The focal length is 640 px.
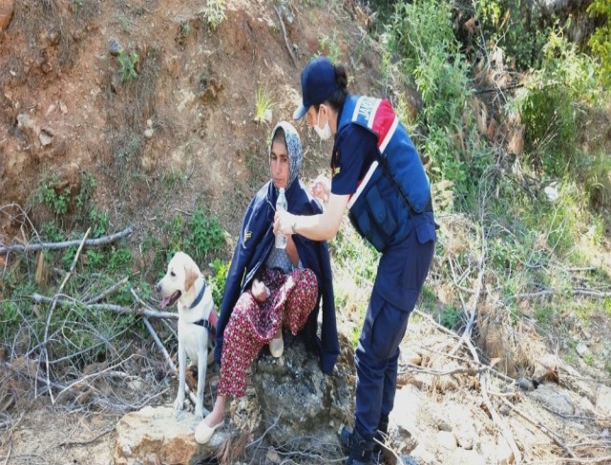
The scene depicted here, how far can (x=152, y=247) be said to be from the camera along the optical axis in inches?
209

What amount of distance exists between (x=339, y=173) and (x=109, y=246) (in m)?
2.73

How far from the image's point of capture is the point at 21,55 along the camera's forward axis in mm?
5355

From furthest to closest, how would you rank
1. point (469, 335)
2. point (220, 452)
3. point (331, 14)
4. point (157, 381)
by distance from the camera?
point (331, 14), point (469, 335), point (157, 381), point (220, 452)

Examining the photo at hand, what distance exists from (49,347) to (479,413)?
3228 millimetres

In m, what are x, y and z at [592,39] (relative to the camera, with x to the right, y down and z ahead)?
(3.40, -2.28, 7.59)

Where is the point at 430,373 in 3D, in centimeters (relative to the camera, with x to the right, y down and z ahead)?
(97, 109, 497)

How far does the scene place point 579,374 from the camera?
18.5 ft

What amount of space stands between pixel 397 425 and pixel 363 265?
1.88m

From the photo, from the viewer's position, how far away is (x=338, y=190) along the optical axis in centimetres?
326

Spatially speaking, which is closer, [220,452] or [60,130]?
[220,452]

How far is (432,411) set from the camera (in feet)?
15.4

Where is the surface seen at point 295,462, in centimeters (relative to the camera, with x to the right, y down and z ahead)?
(-6, 143, 397)

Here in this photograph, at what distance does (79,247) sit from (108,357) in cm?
94

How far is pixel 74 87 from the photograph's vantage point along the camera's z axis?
548 centimetres

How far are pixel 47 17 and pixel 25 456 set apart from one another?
3580 mm

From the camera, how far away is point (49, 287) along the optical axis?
5.00m

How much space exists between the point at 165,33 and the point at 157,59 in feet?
0.91

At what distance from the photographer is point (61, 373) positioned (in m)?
4.66

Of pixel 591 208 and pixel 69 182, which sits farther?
pixel 591 208

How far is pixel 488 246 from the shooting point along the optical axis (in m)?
6.47

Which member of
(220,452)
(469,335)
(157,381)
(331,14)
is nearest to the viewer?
(220,452)

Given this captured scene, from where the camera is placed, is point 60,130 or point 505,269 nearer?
point 60,130
